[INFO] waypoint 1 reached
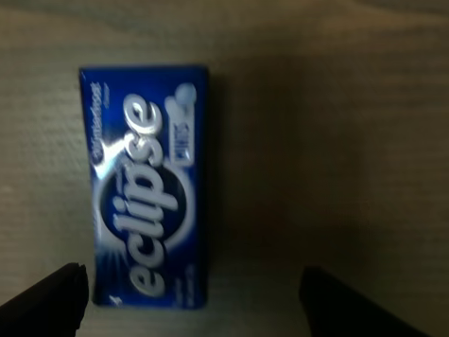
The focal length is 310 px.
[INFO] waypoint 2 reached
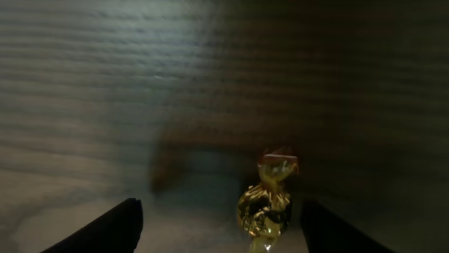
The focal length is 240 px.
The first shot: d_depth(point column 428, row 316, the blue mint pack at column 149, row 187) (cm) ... 3.7
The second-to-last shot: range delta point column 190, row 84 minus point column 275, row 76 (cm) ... -2.2
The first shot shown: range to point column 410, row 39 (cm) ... 11.1
